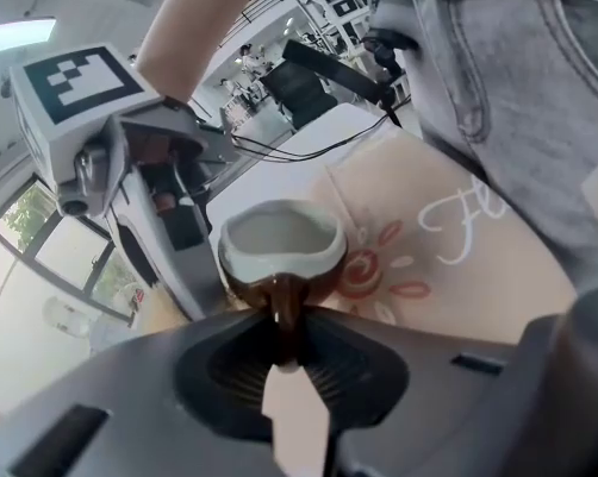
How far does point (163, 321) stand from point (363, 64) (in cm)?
204.8

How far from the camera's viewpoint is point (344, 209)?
201 millimetres

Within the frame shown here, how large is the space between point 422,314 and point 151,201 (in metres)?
0.18

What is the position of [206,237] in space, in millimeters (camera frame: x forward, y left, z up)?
(100, 55, 0)

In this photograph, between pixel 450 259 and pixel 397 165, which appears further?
pixel 397 165

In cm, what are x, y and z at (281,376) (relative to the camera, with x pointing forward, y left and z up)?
(14.4, 1.4, -12.6)

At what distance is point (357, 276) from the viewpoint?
15.6 cm

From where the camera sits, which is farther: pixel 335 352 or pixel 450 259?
pixel 450 259

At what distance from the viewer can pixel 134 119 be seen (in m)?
0.05

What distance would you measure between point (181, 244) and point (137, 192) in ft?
0.11

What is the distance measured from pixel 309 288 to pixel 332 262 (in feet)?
0.08

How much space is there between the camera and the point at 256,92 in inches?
114.27

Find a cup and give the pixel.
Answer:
(278, 243)

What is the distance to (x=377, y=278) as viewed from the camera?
145mm

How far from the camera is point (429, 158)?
6.44 inches

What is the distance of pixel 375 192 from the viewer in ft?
0.61

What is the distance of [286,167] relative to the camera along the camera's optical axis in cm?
33.9

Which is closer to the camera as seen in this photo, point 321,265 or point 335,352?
point 335,352
